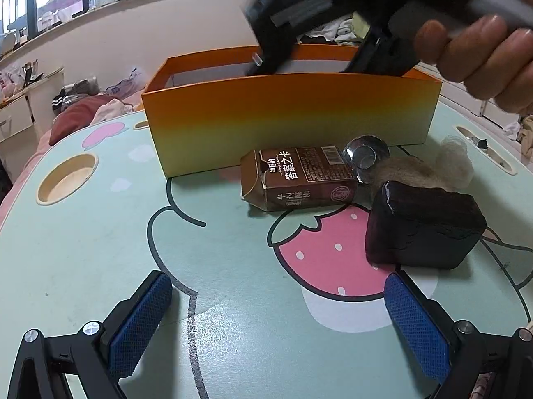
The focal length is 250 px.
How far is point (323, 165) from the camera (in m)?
0.15
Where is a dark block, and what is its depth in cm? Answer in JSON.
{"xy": [421, 230], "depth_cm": 9.8}
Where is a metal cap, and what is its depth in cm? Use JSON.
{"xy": [365, 153], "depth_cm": 15.1}
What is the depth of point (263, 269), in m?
0.12
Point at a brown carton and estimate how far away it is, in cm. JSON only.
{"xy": [298, 182], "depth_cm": 14.1}
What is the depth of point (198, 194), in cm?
16.1
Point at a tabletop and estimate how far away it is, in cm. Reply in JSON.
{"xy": [72, 256], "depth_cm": 11.9}
